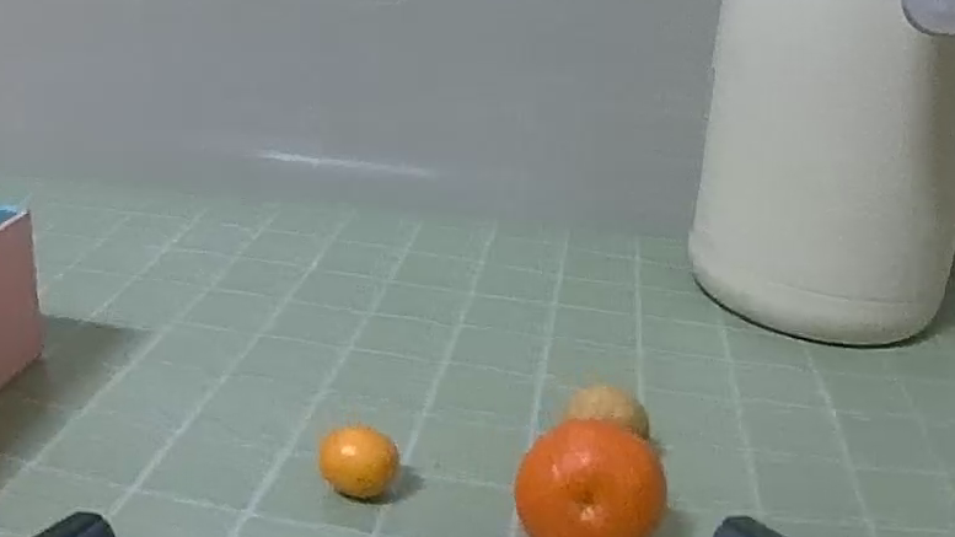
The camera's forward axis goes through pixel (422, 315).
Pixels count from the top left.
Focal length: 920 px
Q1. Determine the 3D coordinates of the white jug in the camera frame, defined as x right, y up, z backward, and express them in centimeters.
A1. 17.6, 11.7, -32.2

